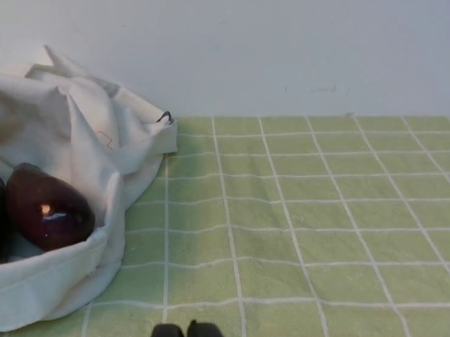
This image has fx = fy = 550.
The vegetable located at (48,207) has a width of 5.8 centimeters.
